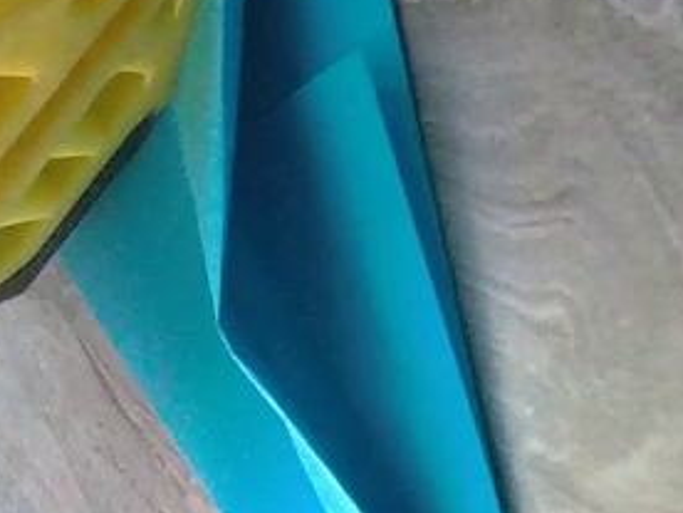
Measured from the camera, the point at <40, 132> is 10.8 centimetres away.
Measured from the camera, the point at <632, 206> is 6.9 centimetres away.
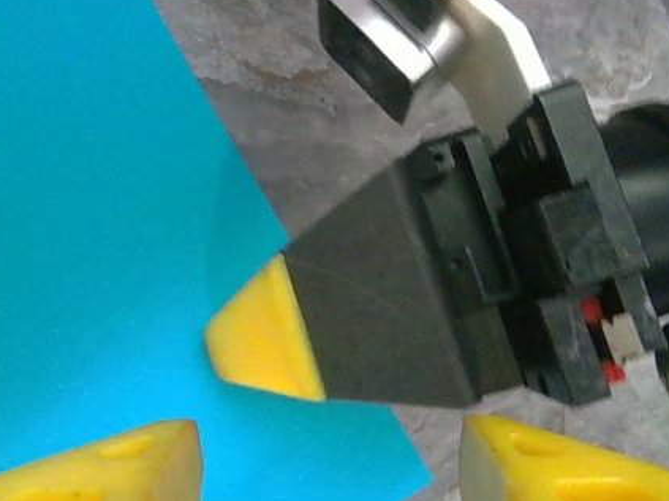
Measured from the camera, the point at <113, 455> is 7.8 centimetres away.
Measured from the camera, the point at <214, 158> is 19.5 centimetres away.
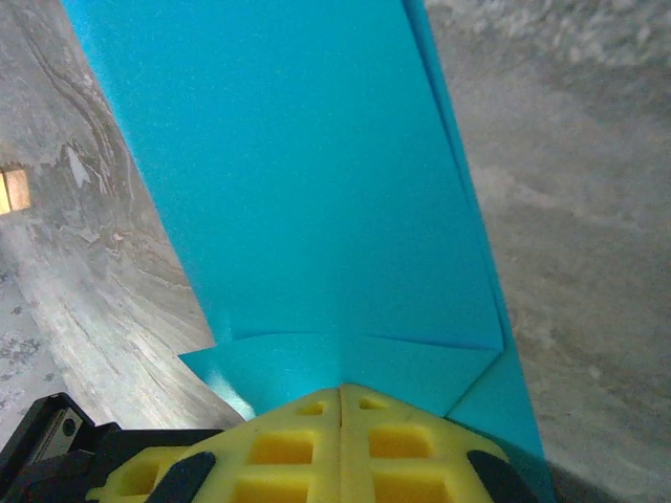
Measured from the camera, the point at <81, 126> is 15.6 centimetres away.
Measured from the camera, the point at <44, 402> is 14.5 centimetres away.
